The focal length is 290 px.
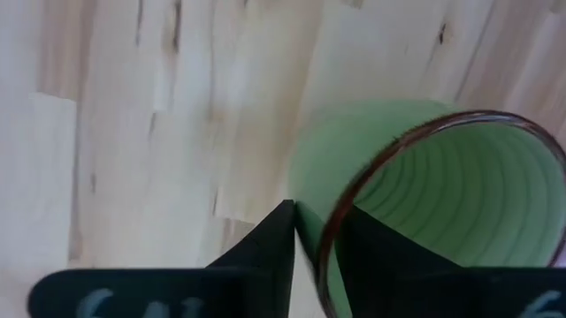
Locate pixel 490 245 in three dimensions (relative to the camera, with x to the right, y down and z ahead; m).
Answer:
(0.087, 0.035, 0.120)

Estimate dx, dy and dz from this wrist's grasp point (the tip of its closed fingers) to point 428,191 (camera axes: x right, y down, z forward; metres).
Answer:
(0.065, -0.004, 0.041)

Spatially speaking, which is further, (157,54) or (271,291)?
(157,54)

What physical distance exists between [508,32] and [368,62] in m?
0.09

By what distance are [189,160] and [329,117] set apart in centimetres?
9.3

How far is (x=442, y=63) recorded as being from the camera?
0.574ft

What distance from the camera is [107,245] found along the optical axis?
0.20 metres

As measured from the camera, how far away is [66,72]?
166mm

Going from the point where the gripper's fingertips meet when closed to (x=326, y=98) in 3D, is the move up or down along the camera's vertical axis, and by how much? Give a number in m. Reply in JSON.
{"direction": "up", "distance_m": 0.058}

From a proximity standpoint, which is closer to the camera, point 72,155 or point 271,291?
point 271,291

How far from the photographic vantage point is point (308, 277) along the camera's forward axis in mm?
215

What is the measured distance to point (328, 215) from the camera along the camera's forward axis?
8.2cm

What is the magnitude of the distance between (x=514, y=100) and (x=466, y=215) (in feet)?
0.34

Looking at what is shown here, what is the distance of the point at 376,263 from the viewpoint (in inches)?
2.56

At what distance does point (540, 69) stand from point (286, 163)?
0.17 metres

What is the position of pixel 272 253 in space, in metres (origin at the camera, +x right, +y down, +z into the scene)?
(-0.003, 0.021, 0.065)

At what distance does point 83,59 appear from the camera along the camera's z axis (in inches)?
6.48

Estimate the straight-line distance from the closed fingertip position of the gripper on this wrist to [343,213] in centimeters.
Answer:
2.4

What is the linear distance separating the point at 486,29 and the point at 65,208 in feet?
0.95

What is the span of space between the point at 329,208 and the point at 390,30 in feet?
0.44

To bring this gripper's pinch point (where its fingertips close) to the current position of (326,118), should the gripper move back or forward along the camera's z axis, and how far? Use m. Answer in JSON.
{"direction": "forward", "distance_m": 0.072}

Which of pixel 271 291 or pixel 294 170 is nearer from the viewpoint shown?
pixel 271 291

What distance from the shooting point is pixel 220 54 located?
0.549 feet

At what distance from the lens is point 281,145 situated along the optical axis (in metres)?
0.18

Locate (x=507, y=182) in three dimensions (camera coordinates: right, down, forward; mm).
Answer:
(92, 9, 118)
